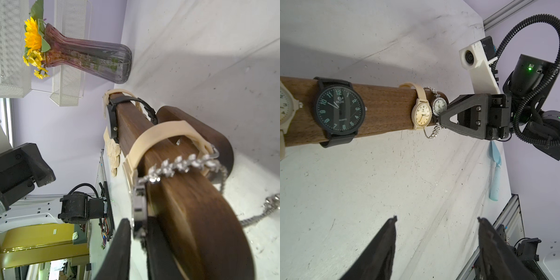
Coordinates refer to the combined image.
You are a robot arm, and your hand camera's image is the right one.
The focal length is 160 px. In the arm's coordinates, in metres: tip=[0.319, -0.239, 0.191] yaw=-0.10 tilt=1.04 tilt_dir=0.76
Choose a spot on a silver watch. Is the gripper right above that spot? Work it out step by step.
Silver watch: pixel (439, 106)
Going straight down, the gripper lands at: (343, 201)
Gap right in the image ~ 0.083 m
Gap up in the image ~ 0.125 m
Image right, in the arm's axes = (cos(yaw), sin(yaw)) = (cos(-0.10), sin(-0.10)) = (0.995, -0.100)
Image up, in the arm's axes = (-sin(yaw), cos(yaw)) = (0.100, 0.995)
Move = gap right * image right + gap up * image up = 0.083 * (0.995, -0.100) + 0.125 * (0.100, 0.995) = (0.095, 0.116) m
Goal = tip + move = (0.319, -0.239) + (0.095, 0.116) = (0.414, -0.123) m
Length of the move = sqrt(0.095**2 + 0.116**2) = 0.150 m
Lined up (within 0.02 m)? 0.150 >= 0.02, so no
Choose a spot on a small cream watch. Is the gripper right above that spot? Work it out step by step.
Small cream watch: pixel (422, 114)
Going straight down, the gripper lands at: (343, 201)
Gap right in the image ~ 0.053 m
Gap up in the image ~ 0.105 m
Image right, in the arm's axes = (cos(yaw), sin(yaw)) = (cos(-0.10), sin(-0.10)) = (0.995, -0.100)
Image up, in the arm's axes = (-sin(yaw), cos(yaw)) = (0.100, 0.995)
Move = gap right * image right + gap up * image up = 0.053 * (0.995, -0.100) + 0.105 * (0.100, 0.995) = (0.063, 0.099) m
Goal = tip + move = (0.319, -0.239) + (0.063, 0.099) = (0.382, -0.140) m
Length of the move = sqrt(0.063**2 + 0.099**2) = 0.117 m
Lined up (within 0.02 m)? 0.117 >= 0.02, so no
